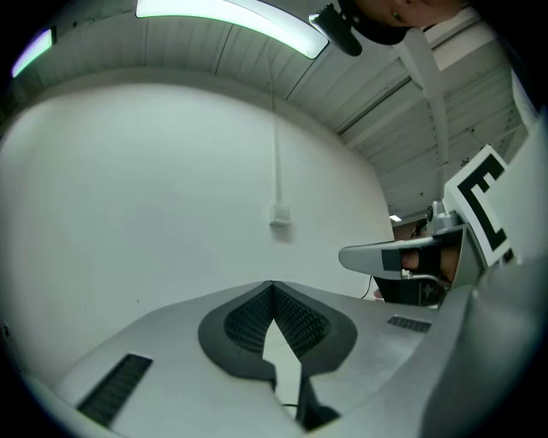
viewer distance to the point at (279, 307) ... 0.095 m
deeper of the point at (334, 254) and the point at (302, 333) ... The point at (334, 254)
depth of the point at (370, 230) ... 1.080 m
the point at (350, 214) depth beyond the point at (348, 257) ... 0.822 m
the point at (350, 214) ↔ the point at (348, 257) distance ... 0.985 m
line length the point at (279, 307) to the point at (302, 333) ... 0.031 m
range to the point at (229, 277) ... 0.430 m
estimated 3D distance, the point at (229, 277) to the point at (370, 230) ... 1.279 m
